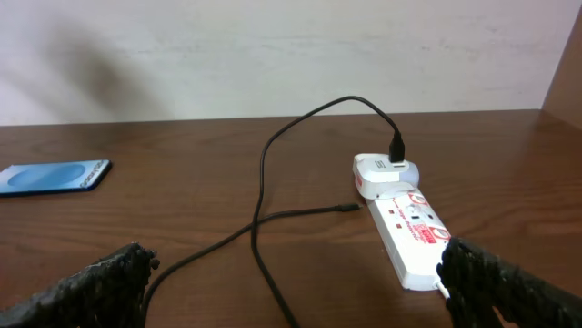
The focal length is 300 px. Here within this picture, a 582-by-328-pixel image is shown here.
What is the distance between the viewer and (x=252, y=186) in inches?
15.99

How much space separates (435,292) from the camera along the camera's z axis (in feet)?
0.850

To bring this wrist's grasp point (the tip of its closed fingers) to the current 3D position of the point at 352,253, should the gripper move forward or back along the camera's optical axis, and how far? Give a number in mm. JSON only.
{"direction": "forward", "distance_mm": 206}

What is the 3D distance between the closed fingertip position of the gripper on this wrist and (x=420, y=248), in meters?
0.225

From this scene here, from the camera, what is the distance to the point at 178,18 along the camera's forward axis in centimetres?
51.0

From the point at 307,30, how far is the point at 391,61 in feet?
0.560

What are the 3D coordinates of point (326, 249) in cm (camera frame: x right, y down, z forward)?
(4.0, 9.0, 30.8)

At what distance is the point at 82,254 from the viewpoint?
0.311 metres

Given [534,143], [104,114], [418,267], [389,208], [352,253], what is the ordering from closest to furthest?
1. [418,267]
2. [352,253]
3. [389,208]
4. [534,143]
5. [104,114]

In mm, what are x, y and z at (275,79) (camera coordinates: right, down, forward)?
(-24, -160, 571)

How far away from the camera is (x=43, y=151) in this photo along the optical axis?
0.511 metres

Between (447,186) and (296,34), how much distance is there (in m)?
0.356

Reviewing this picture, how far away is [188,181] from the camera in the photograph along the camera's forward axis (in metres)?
0.419

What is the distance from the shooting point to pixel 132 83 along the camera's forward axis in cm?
56.5

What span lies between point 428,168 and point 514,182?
0.350ft

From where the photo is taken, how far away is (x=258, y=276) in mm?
282

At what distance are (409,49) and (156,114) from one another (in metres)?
0.510

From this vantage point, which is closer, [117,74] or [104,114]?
[117,74]

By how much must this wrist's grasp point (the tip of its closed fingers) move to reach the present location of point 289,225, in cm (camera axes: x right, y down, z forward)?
(0.2, 3.7, 24.4)

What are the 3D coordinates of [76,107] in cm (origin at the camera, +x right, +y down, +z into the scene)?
(-42.3, -10.9, 58.6)

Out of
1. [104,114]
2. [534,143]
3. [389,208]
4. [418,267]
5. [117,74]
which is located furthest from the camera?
[104,114]

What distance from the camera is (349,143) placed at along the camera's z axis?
19.70 inches

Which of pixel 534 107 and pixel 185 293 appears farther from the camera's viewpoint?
pixel 534 107

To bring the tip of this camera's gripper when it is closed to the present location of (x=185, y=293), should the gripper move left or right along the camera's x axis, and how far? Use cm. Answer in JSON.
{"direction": "left", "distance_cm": 9.3}

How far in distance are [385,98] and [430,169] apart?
8.67 inches

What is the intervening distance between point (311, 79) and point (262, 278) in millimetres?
405

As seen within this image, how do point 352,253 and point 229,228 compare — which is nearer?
point 352,253
